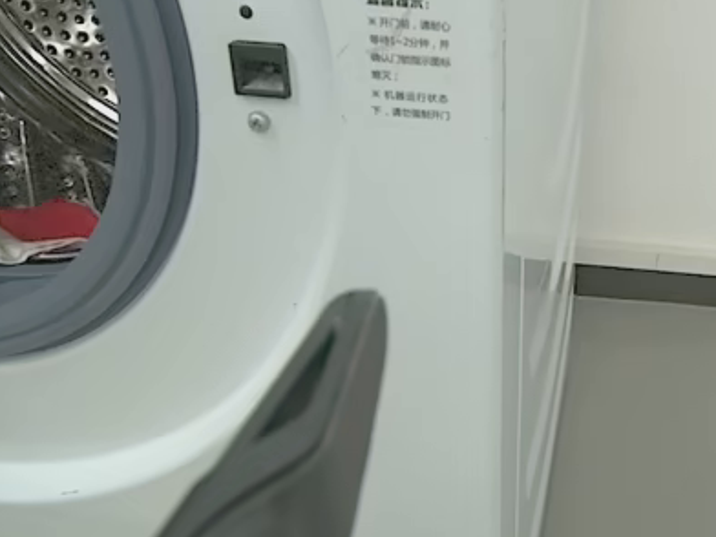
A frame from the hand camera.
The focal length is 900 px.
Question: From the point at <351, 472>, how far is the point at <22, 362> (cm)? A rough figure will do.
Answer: About 44 centimetres, straight-line.

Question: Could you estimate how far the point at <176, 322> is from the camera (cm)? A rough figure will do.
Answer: Maybe 46 centimetres.

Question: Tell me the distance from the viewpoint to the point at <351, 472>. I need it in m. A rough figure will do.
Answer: Roughly 0.10 metres from the viewpoint.

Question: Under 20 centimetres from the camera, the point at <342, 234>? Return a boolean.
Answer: False

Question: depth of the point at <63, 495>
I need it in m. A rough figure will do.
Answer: It's 0.52 metres away.

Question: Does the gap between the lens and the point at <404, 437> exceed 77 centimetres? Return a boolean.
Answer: False

